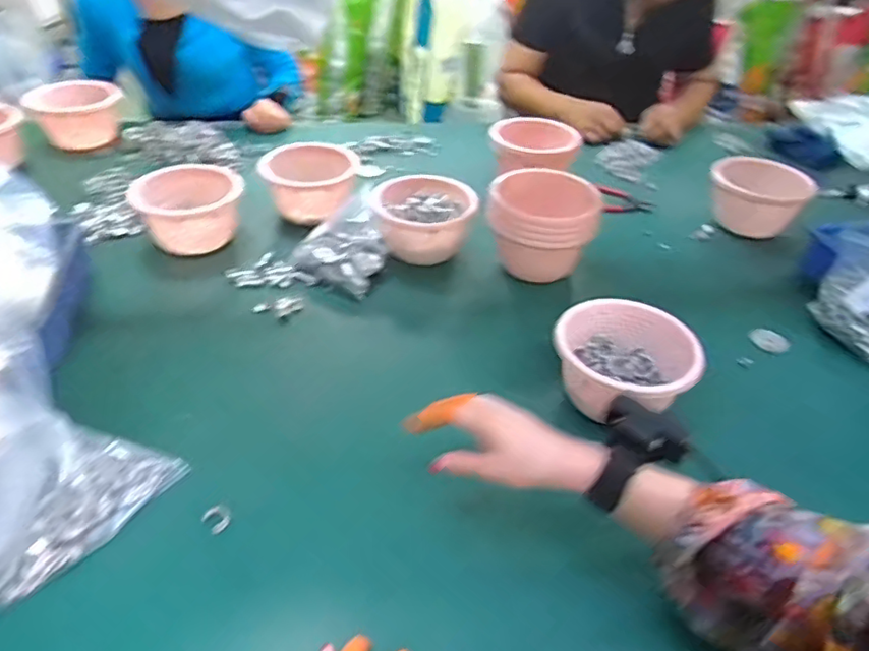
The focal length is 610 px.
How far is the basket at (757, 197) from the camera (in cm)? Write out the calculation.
Opposite edges: (711, 193), (817, 193)
True span ≈ 18.6 cm
Span in the image = 817 − 711 = 106 px
Depth = focal length × true span / span in the image = 610 × 18.6 / 106 = 107.0 cm
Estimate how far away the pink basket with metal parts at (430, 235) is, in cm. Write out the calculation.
Opposite edges: (369, 207), (479, 207)
True span ≈ 17.0 cm
Span in the image = 479 − 369 = 110 px
Depth = focal length × true span / span in the image = 610 × 17.0 / 110 = 94.3 cm
